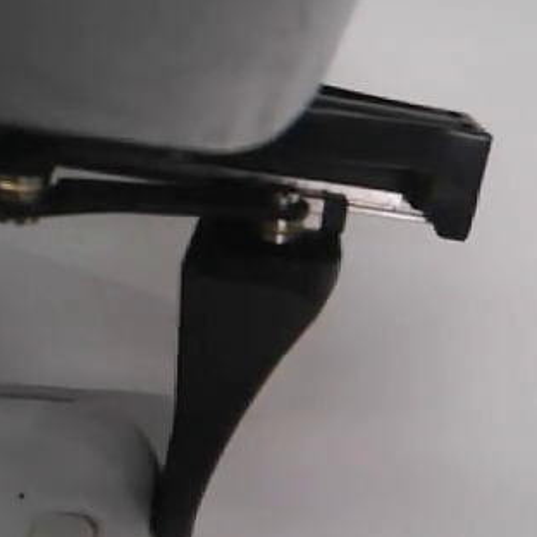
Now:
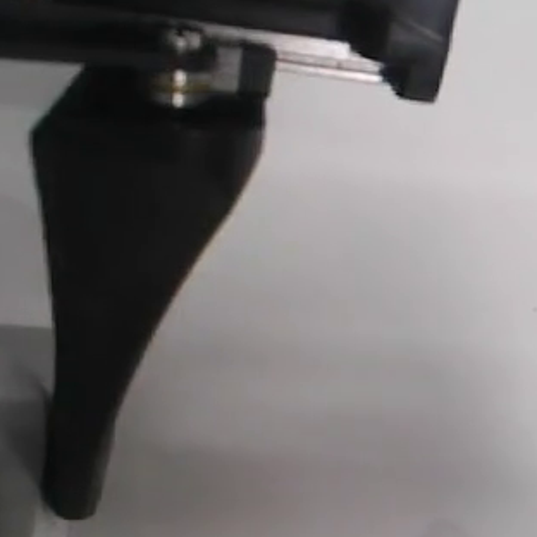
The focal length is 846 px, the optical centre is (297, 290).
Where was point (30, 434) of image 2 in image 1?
[141, 482]
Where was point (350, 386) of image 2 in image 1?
[394, 455]
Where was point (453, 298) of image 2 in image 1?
[482, 384]
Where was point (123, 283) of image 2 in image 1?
[231, 369]
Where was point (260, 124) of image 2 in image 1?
[338, 258]
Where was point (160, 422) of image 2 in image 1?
[236, 478]
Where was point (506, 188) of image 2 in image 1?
[530, 292]
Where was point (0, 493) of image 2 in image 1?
[118, 527]
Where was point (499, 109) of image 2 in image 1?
[525, 225]
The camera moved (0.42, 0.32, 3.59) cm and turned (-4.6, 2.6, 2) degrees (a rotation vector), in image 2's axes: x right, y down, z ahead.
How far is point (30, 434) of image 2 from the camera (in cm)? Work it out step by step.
In image 1: (141, 482)
Lens distortion: small
With the camera's turn undone = (141, 482) rotated by (4.6, -2.6, -2) degrees = (109, 419)
Disparity in x = 109 - 30 = 79 px
Pixels from centre = 109 - 297 = -188 px
Depth = (focal length * move right - pixels from centre * move ahead) / disparity = (846 * 0.42 - (-188) * 3.59) / 79 = (355.32 - (-674.92)) / 79 = 1030.24 / 79 = 13.0 cm
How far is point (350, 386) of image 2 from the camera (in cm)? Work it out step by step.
In image 1: (394, 455)
Lens distortion: small
With the camera's turn undone = (394, 455) rotated by (4.6, -2.6, -2) degrees = (359, 382)
Disparity in x = 359 - 350 = 9 px, too small to triangulate
Depth by eye: about 16.4 cm
